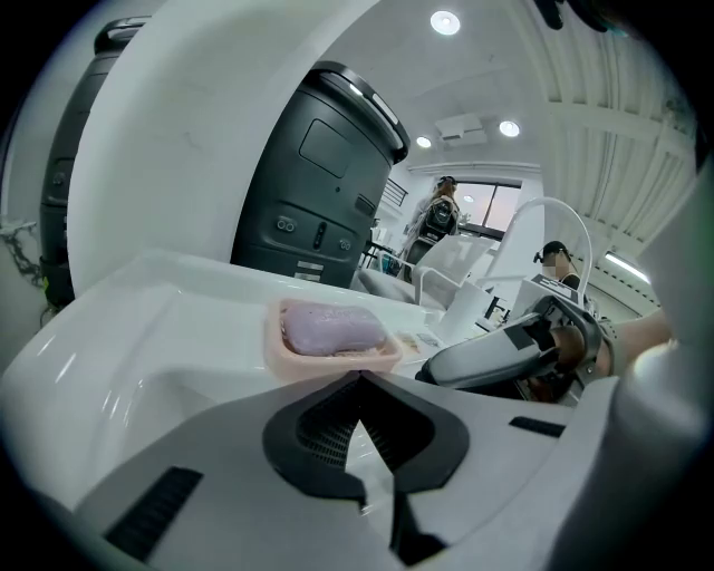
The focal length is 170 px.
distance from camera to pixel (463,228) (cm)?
519.8 centimeters.

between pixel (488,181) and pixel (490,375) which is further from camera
Pixel (488,181).

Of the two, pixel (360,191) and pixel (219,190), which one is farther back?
Pixel (360,191).

